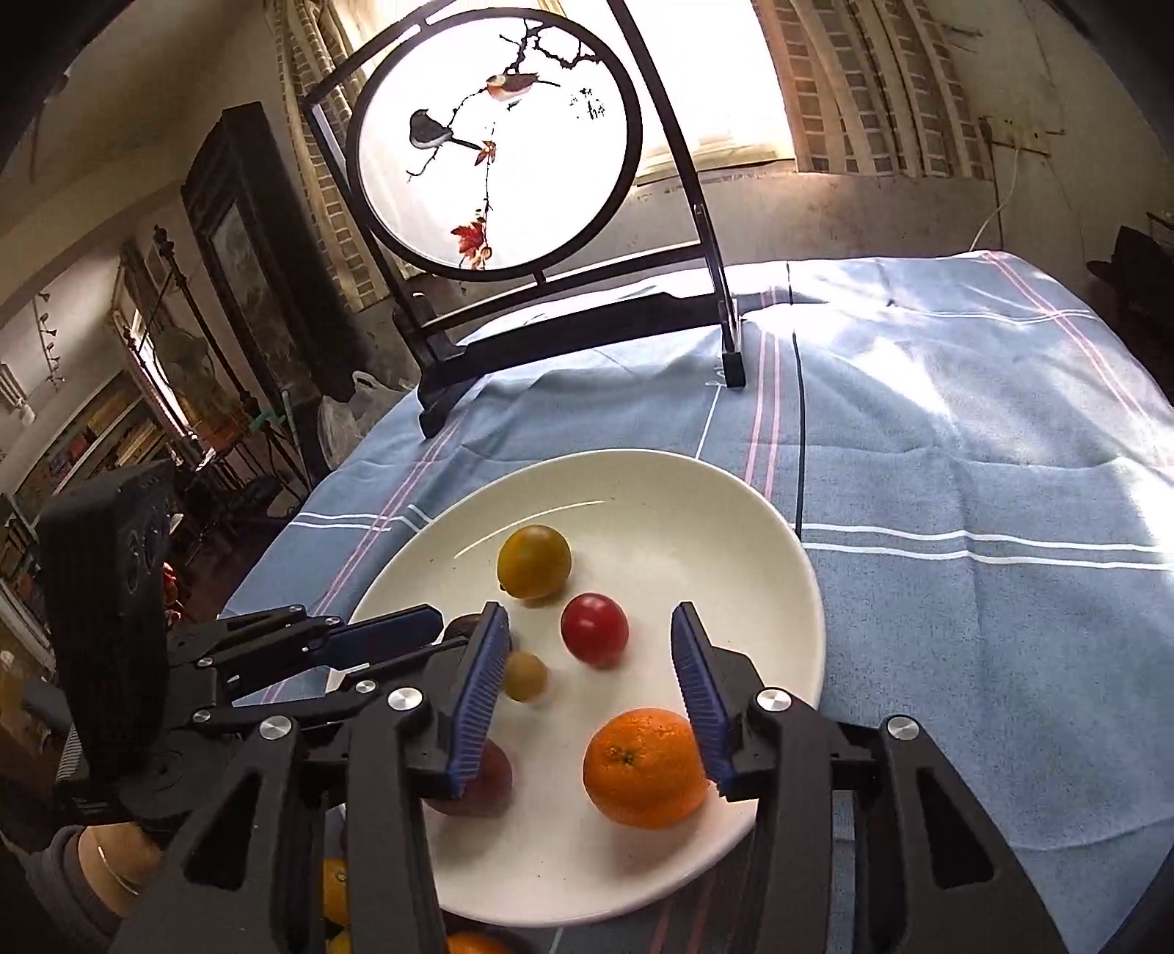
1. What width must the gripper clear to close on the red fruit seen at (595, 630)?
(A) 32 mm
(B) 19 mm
A
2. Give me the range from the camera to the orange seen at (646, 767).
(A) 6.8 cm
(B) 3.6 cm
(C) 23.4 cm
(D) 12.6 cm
D
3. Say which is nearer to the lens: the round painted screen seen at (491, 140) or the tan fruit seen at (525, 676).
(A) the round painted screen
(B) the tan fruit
B
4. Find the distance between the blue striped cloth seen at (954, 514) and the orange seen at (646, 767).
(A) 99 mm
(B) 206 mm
B
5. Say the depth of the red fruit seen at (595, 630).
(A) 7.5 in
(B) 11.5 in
A
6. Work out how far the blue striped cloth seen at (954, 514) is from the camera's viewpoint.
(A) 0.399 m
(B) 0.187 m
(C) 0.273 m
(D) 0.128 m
B
